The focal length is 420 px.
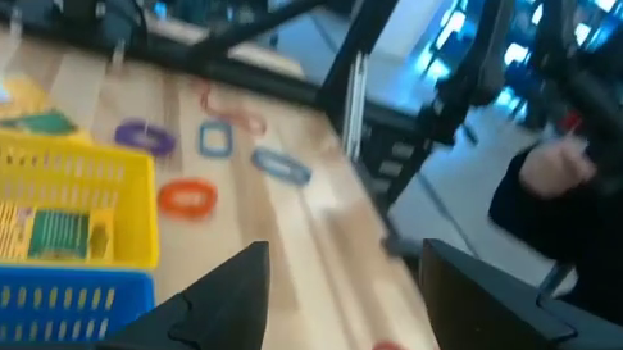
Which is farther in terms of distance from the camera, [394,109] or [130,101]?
[394,109]

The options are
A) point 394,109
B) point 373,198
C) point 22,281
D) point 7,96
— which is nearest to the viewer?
point 22,281

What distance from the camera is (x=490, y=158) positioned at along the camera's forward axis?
3.631 m

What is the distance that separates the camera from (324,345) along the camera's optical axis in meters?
0.321

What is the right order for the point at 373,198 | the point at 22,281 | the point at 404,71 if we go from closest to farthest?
1. the point at 22,281
2. the point at 373,198
3. the point at 404,71

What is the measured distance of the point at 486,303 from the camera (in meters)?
0.074

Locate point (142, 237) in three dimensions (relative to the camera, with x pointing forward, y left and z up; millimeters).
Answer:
(272, 111, -41)

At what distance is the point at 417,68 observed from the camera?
4.304m

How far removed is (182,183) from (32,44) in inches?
10.38

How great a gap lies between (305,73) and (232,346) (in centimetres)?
67.6

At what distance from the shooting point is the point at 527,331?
6.3cm

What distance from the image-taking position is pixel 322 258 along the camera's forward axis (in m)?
0.401

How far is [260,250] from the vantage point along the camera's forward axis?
0.097 m

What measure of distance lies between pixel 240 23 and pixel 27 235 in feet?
1.266

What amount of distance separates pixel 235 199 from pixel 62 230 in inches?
6.36

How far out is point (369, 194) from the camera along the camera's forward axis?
1.762 feet

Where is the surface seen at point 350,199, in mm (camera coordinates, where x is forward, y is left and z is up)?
(508, -48, -30)

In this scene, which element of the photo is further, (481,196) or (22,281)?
(481,196)

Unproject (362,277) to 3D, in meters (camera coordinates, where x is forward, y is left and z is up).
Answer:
(0.402, -0.049, -0.100)

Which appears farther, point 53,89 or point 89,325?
point 53,89

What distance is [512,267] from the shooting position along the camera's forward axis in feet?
7.659

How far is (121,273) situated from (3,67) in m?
0.324

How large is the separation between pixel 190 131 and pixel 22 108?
6.26 inches
